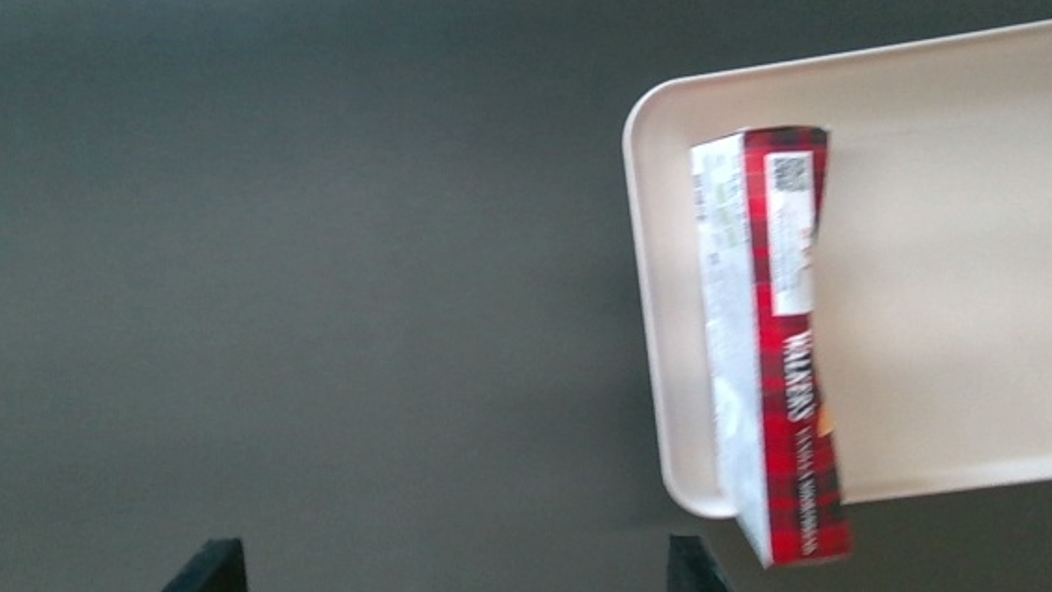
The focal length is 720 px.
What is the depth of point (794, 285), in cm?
33.2
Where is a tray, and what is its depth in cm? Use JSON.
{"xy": [956, 239], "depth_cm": 41.9}
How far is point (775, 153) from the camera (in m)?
0.327
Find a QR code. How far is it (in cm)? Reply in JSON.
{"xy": [790, 170], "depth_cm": 32.6}
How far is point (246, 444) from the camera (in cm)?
46.2
